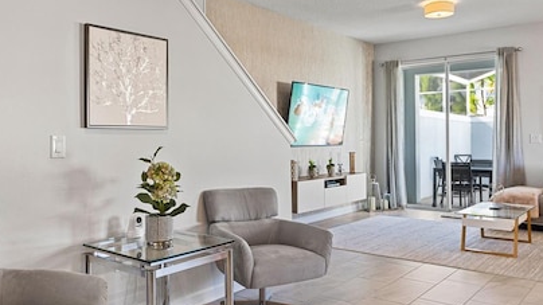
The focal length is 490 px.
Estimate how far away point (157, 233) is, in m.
2.86
